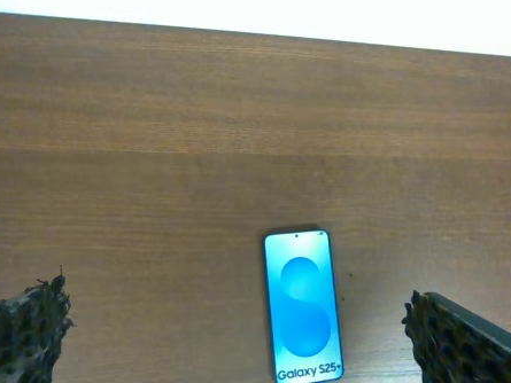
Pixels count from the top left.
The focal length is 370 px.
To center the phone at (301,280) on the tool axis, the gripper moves 6 centimeters to the right and 20 centimeters down.
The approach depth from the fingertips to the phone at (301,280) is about 24 centimeters.
